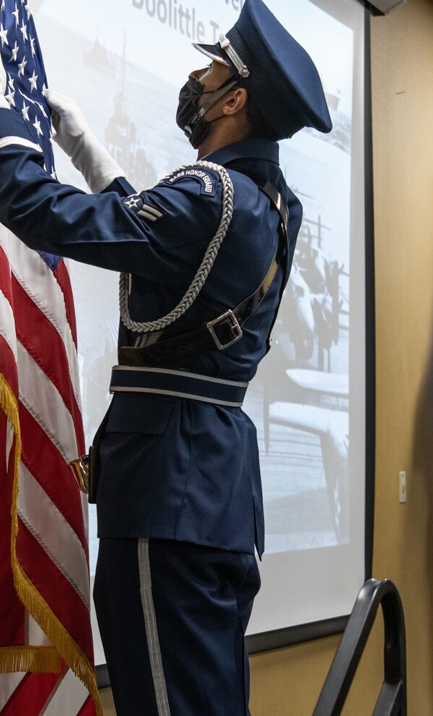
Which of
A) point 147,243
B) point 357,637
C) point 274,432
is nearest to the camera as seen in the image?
point 357,637

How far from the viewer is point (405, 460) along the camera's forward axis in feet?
15.3

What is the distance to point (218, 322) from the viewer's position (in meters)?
2.07

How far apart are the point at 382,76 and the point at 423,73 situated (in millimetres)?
431

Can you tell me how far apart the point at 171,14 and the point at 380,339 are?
1634 millimetres

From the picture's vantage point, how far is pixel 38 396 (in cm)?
218

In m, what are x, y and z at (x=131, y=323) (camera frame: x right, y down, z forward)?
(-0.13, -0.05, 2.09)

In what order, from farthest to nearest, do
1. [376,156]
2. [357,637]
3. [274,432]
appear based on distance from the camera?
[376,156]
[274,432]
[357,637]

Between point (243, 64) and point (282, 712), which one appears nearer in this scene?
point (243, 64)

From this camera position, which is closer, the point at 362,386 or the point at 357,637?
the point at 357,637

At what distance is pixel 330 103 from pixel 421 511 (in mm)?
1585

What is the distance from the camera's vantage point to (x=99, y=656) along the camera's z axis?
279 centimetres

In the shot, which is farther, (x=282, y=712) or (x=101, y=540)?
(x=282, y=712)

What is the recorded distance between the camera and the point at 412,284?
4778 millimetres

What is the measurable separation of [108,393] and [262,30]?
1.05 meters

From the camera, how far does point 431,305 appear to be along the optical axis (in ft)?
16.2

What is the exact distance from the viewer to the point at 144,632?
1996 millimetres

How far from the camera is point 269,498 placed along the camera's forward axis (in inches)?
141

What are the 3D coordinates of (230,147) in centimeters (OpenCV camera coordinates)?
(2, -34, 219)

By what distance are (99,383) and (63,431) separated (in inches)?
26.9

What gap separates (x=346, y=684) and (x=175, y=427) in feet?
2.38

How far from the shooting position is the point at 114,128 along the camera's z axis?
2.96m

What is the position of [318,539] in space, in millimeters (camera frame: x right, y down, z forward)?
(293, 520, 3837)
